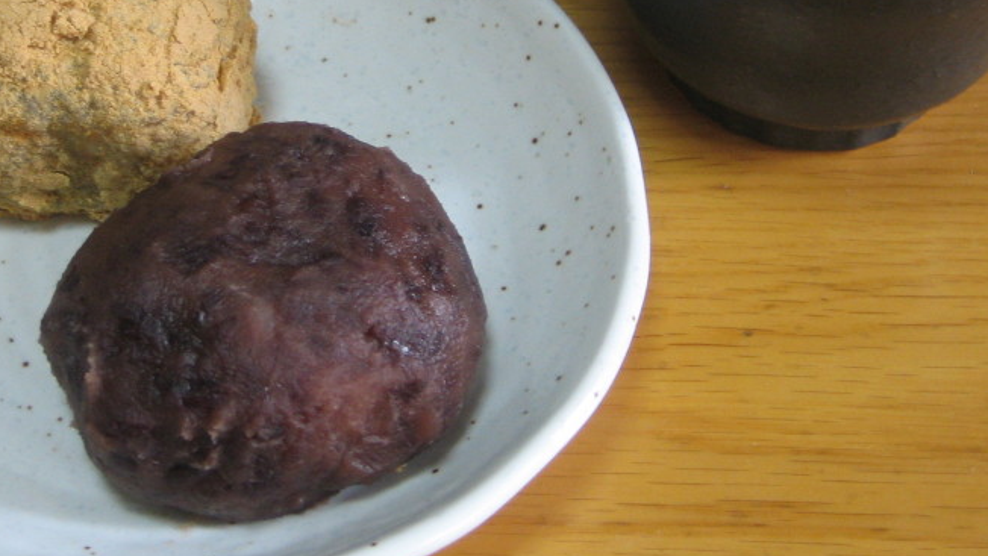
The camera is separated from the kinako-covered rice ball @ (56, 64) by 33.7 centimeters.
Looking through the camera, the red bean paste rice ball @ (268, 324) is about 30.1 centimeters away.
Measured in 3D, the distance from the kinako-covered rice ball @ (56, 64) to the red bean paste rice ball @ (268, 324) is 6.2 centimeters.
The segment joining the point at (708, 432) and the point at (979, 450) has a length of 4.1 centimeters.
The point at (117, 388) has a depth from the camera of 30.4 centimeters.
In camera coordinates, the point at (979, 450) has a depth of 32.3 centimeters.
